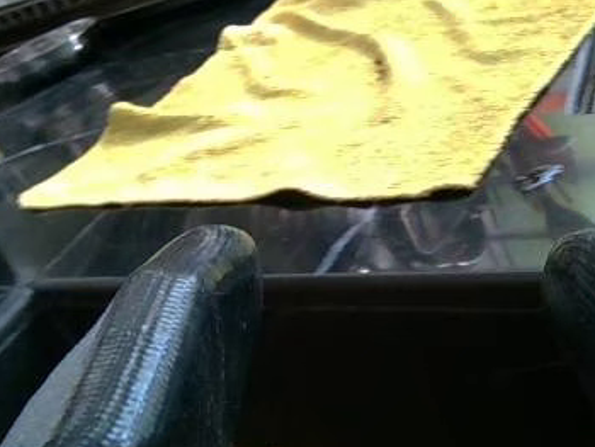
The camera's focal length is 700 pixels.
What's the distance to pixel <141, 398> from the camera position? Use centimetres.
Estimated at 6.3cm.
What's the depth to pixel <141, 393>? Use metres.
Maybe 0.063m.
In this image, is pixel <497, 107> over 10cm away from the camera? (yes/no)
Yes
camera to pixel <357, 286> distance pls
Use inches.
It's 8.0in away.
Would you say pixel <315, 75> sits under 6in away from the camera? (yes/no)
No
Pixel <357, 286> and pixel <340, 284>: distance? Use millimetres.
roughly 6mm
